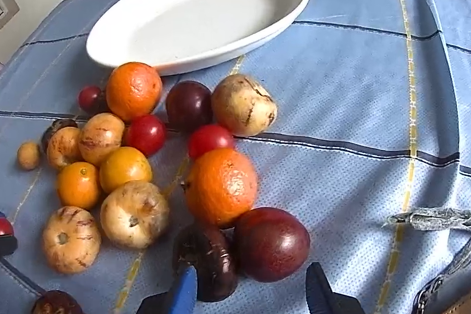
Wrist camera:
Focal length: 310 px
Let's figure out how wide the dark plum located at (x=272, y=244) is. approx. 1.5 in
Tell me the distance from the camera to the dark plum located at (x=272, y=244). approx. 5.7 in
